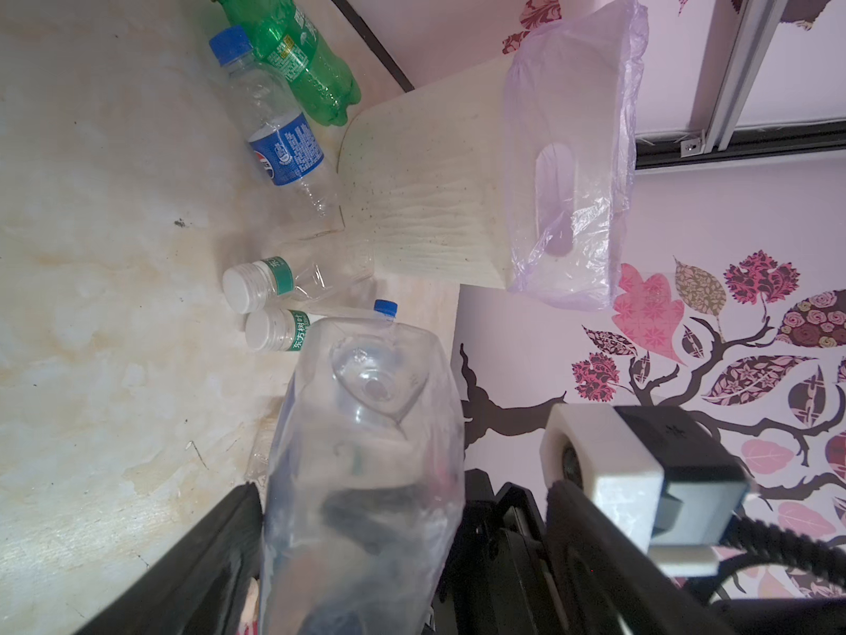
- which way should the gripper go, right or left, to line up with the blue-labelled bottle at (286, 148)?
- Left.
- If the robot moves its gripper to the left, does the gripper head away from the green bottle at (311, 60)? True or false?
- False.
